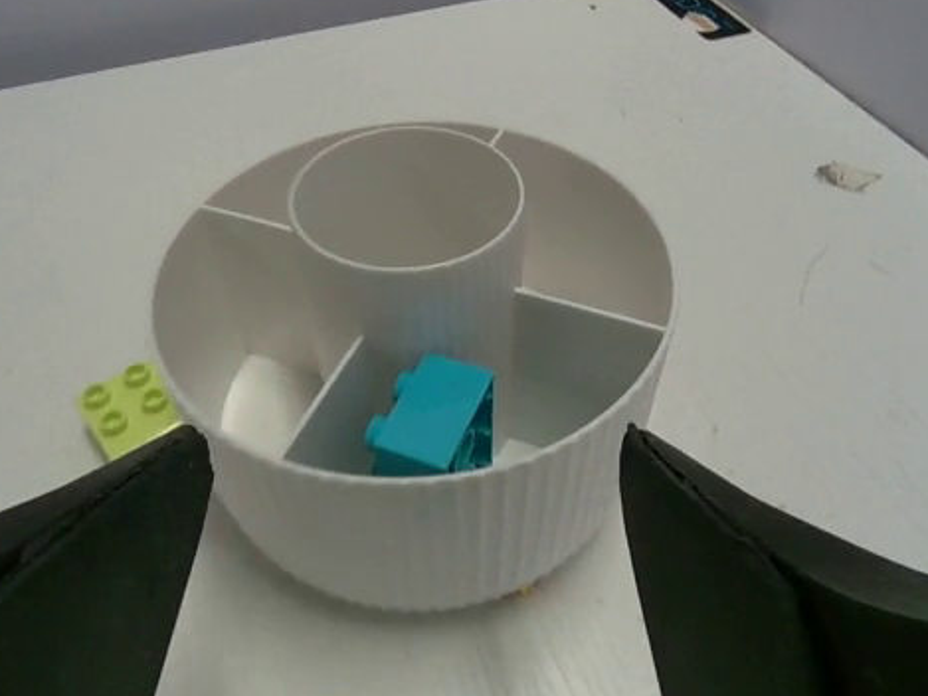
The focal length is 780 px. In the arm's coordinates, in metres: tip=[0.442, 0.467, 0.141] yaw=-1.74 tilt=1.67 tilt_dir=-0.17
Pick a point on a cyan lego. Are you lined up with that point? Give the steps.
Cyan lego: pixel (438, 428)
Where the gripper would land if lowered vertically: (426, 690)
Error right in the image ≈ 0.005 m
Error up in the image ≈ 0.026 m
Image right, in the arm's axes = (cos(yaw), sin(yaw)) = (cos(-1.74), sin(-1.74)) = (-0.168, -0.986)
Image up, in the arm's axes = (-sin(yaw), cos(yaw)) = (0.986, -0.168)
Move = error right · image right + error up · image up = 0.005 · (-0.168, -0.986) + 0.026 · (0.986, -0.168) = (0.025, -0.009) m
Goal = tip + move = (0.442, 0.467) + (0.025, -0.009) = (0.467, 0.458) m
Length of the move = √(0.025² + (-0.009)²) = 0.027 m
Lined up (within 0.02 m)? 0.027 ≥ 0.02, so no
